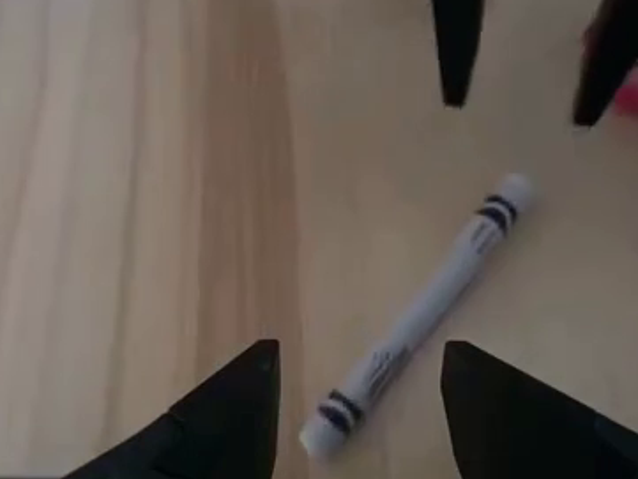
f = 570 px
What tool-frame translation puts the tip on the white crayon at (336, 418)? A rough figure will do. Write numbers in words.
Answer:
five millimetres left, then twenty-one millimetres down, then fourteen millimetres forward
